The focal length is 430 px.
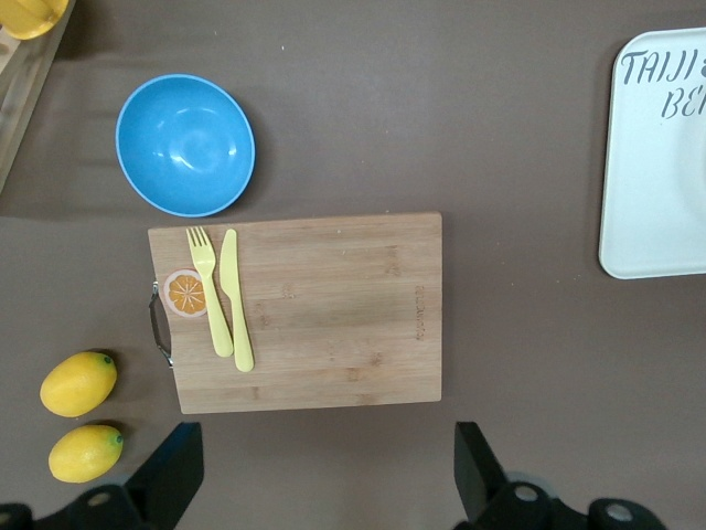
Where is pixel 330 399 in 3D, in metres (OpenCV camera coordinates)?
(-0.033, 0.161, 0.532)

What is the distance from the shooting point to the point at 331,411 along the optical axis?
0.549 metres

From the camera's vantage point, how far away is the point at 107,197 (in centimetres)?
47.3

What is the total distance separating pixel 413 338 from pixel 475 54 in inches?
12.58

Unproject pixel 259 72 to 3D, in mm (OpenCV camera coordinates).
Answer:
(-101, -206, 443)

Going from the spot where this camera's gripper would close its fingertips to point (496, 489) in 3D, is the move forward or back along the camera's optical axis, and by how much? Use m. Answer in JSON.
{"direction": "back", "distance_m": 0.053}

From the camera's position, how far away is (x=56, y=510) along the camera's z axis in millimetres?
579

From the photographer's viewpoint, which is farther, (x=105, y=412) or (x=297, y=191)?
(x=105, y=412)

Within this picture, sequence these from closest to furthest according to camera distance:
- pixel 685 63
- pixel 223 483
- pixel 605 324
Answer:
pixel 685 63
pixel 605 324
pixel 223 483

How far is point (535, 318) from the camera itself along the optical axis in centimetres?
52.2

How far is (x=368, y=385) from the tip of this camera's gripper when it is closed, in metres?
0.374

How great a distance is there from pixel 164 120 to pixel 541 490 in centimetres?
45.5

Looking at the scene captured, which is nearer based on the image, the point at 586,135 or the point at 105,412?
the point at 586,135

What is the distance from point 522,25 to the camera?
0.436 meters

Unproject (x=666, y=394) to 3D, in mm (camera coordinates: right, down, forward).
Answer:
(405, 163, 552)

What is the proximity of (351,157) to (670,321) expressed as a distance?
17.35 inches

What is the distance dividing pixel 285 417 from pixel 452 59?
466 millimetres

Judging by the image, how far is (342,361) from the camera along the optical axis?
1.705 ft

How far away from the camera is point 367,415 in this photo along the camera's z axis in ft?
1.809

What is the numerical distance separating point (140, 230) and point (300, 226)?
18.3 centimetres

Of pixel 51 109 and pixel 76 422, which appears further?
pixel 76 422

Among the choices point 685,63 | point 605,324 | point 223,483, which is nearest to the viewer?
point 685,63

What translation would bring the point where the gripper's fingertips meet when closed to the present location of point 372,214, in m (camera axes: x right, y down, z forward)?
(0.028, -0.124, 0.316)

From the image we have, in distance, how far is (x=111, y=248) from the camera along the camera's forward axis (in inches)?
19.22

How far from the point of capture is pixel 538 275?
50.7 centimetres

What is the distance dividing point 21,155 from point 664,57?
69.2cm

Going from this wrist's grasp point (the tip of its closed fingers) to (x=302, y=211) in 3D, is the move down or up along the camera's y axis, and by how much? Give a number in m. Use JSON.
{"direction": "up", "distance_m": 0.128}
